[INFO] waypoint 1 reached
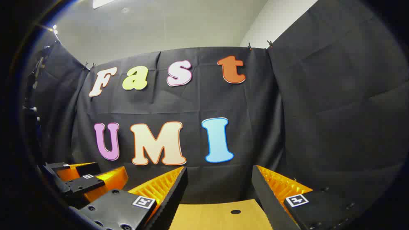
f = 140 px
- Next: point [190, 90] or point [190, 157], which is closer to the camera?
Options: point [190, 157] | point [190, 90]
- point [190, 157]
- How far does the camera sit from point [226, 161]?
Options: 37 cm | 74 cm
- 74 cm
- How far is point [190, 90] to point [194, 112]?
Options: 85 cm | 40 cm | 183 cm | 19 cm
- 19 cm
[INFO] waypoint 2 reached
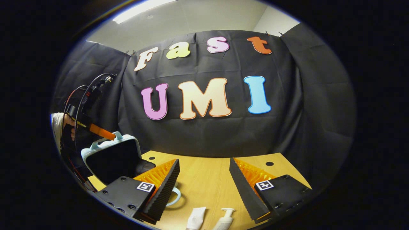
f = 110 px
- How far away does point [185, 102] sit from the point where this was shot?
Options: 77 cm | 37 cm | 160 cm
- 77 cm
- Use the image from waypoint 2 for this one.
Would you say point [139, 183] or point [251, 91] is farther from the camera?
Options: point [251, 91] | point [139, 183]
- point [251, 91]
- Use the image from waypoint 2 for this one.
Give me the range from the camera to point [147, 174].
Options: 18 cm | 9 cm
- 9 cm
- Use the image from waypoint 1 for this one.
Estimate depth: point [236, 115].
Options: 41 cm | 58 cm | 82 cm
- 82 cm
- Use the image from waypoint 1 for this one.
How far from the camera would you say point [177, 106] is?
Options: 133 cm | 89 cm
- 89 cm
